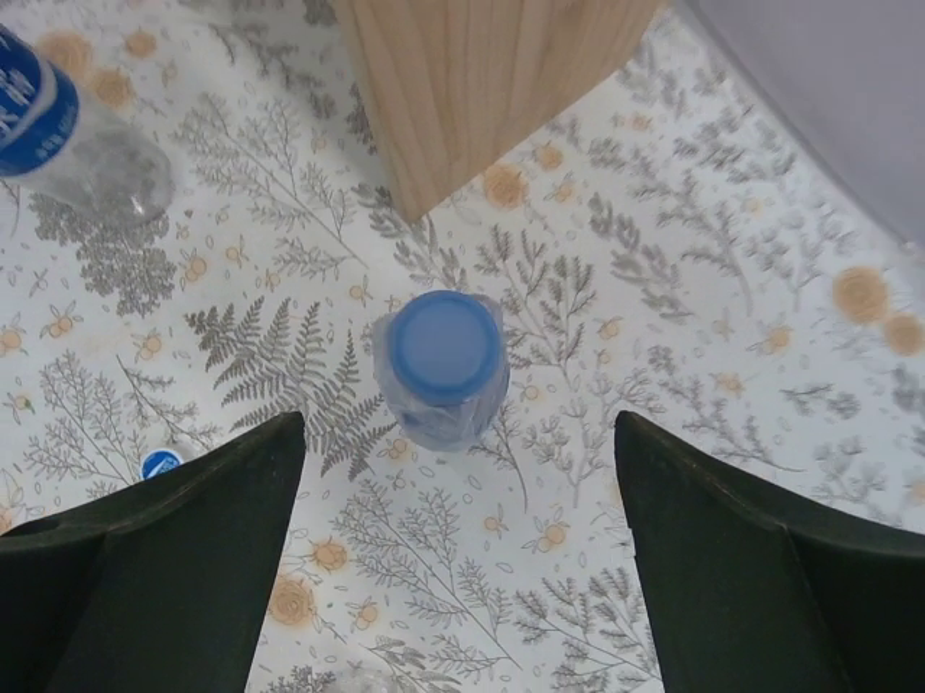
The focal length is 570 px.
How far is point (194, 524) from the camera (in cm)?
9.0
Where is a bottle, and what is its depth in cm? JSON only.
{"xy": [68, 150], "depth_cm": 29.0}
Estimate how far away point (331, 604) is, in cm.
36.5
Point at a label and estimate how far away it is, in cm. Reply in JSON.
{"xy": [39, 101], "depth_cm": 26.2}
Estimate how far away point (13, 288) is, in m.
0.377
